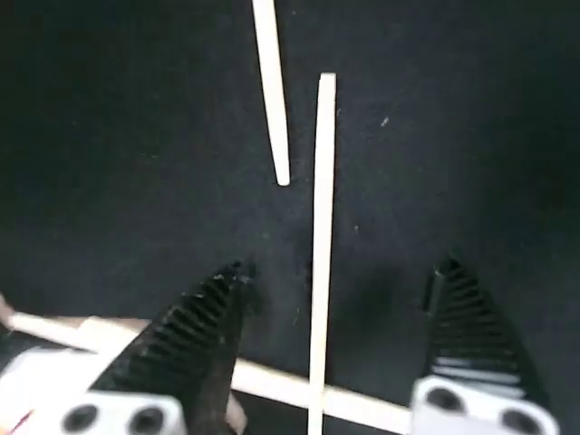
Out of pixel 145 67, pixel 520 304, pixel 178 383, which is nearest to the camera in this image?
pixel 178 383

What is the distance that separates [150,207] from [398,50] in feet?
0.314

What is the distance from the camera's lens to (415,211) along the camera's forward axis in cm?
14.4

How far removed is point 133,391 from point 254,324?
0.087 meters

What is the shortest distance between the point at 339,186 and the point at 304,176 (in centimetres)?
1.3

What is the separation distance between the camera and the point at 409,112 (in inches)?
5.12

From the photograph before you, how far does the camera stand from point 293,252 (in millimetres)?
151

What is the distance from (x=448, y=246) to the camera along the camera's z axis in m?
0.149

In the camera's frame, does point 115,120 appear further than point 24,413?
No

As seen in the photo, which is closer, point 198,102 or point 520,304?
point 198,102

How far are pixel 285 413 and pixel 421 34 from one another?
160 mm

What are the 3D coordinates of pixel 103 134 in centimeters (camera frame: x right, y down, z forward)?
(-5.9, -2.5, 13.5)

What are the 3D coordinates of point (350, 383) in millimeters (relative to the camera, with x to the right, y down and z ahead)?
(28, 74, 177)

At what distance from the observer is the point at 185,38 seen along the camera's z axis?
0.122 metres

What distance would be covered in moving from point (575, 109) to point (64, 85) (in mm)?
160

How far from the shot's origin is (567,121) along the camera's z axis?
0.131 meters

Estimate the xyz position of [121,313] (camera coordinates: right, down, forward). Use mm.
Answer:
(-64, 40, 163)

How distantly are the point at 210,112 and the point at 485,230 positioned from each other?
0.339 feet

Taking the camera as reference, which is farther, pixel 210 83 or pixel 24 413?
pixel 24 413

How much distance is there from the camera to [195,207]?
0.144 metres

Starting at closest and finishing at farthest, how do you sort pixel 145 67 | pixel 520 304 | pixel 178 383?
pixel 178 383, pixel 145 67, pixel 520 304

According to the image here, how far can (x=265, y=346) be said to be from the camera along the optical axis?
0.169 metres

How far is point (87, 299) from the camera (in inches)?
6.35
